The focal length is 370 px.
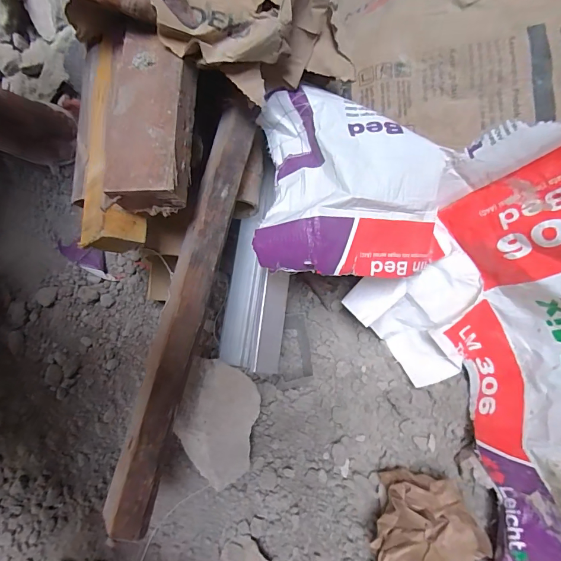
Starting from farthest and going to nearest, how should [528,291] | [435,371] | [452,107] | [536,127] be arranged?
[435,371] > [452,107] > [528,291] > [536,127]

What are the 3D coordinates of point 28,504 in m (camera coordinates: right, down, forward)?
(-0.270, 0.241, 0.398)

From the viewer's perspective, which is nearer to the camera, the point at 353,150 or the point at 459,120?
the point at 353,150

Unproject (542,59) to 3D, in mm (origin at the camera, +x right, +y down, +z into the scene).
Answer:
(264, -222, 372)

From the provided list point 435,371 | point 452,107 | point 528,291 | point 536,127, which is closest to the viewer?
point 536,127

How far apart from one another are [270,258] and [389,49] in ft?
0.94

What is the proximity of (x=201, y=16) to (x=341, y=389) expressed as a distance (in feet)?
1.35

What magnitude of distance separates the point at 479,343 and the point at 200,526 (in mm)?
360

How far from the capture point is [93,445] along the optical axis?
0.41m

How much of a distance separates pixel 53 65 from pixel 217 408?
22.34 inches

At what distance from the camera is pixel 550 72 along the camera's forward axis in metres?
0.37

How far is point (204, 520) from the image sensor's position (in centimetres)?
37.3

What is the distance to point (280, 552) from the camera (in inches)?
14.80

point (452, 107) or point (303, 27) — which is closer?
point (303, 27)

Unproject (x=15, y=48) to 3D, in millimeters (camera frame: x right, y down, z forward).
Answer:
(-435, -381, 608)

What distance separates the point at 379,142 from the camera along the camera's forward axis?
0.34 m

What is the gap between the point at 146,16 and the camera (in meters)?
0.29

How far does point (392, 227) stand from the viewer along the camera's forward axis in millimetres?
342

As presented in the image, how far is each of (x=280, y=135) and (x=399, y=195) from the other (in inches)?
5.32

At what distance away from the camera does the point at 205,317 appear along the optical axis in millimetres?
464

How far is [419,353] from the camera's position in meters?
0.46

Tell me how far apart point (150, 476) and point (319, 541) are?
23.5 centimetres

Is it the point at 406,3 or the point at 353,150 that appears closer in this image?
the point at 353,150
